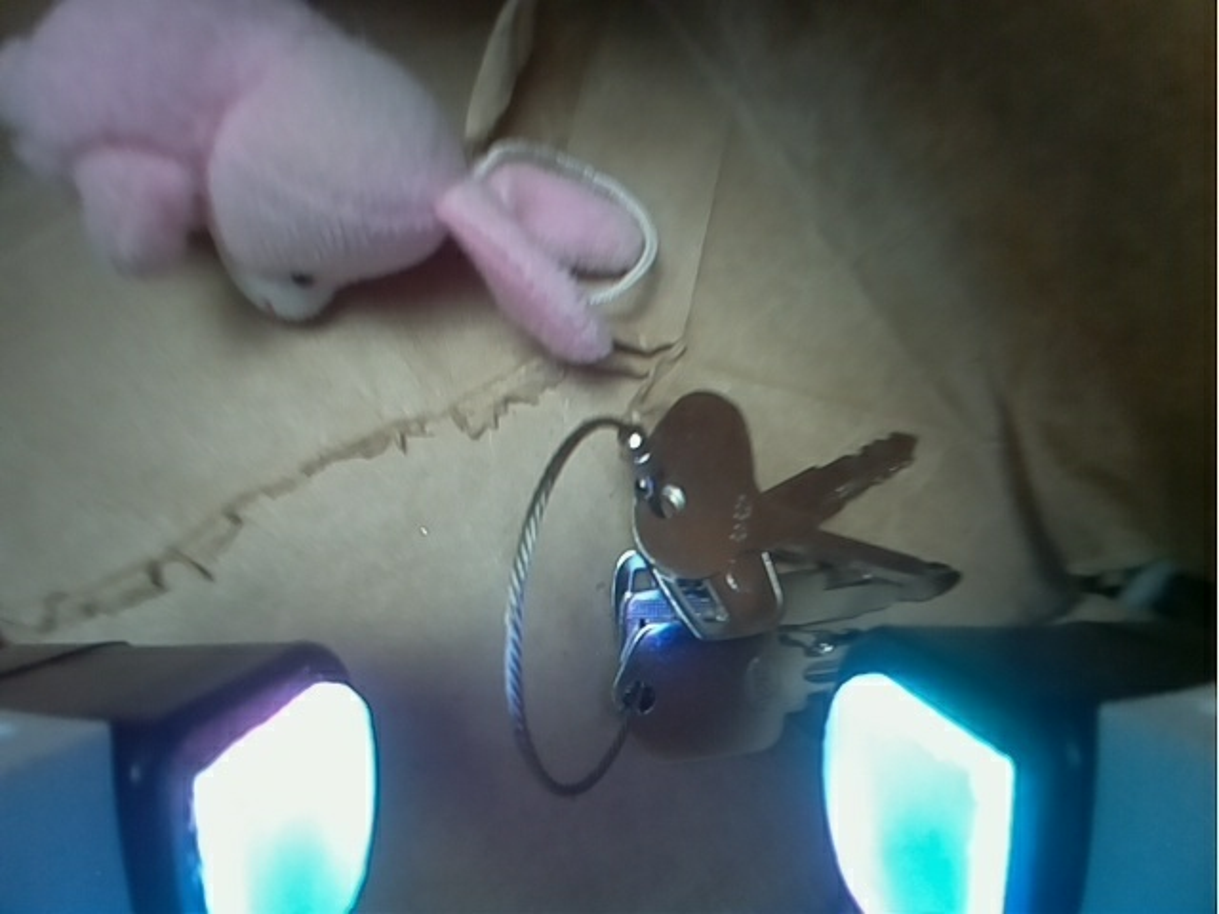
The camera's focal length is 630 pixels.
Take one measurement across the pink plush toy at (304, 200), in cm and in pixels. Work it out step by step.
Physical size ≈ 3.9 cm
Edge pixels: (270, 312), (353, 41)
Size in pixels = √((353 - 270)² + (312 - 41)²) = 283 px
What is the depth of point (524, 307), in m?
0.087
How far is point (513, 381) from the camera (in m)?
0.105
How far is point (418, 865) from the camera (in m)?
0.090
